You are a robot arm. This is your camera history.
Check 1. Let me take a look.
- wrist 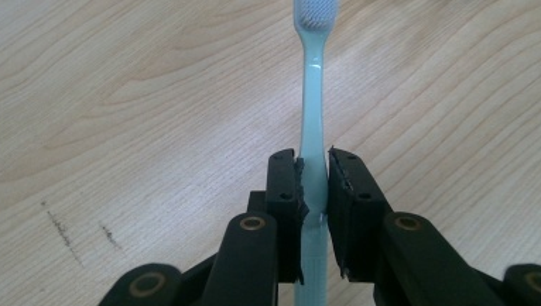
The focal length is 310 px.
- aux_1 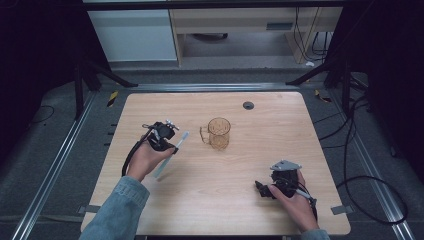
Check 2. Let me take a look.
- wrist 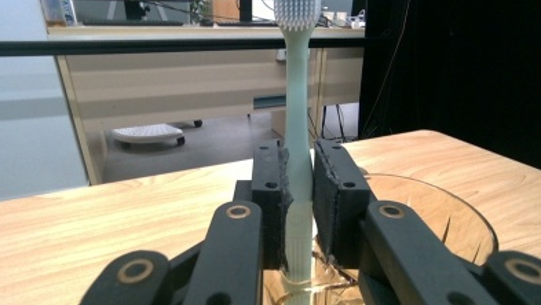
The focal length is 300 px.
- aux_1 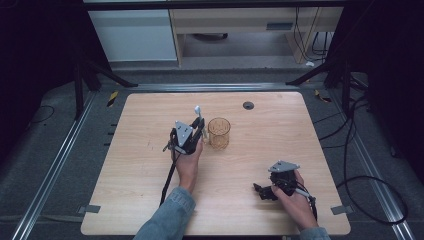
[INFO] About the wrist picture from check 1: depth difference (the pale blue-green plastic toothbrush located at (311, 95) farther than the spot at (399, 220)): 50mm
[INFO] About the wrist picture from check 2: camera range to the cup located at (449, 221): 161mm
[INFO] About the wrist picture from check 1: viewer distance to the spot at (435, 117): 171mm
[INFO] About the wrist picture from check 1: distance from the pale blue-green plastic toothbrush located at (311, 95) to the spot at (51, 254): 166mm
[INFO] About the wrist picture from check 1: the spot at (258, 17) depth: 185mm
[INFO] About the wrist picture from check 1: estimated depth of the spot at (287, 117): 175mm
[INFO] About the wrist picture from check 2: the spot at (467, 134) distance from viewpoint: 1336mm
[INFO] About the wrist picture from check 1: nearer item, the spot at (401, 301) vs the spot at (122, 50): the spot at (401, 301)
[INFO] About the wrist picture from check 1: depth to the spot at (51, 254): 172mm
